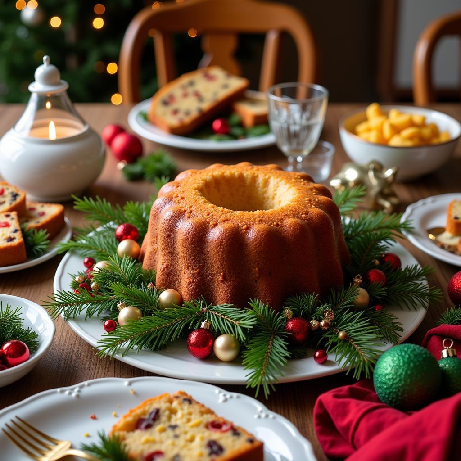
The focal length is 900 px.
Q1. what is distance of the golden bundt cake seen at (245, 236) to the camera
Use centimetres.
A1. 91.2 cm

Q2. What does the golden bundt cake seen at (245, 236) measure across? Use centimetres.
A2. 20.4 cm

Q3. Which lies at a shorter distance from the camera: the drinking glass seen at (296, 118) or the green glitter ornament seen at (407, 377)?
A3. The green glitter ornament

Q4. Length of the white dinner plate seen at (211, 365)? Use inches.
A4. 12.7 in

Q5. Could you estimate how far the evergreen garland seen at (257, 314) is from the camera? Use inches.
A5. 34.8 in

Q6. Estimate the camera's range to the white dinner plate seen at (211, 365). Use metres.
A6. 0.865 m

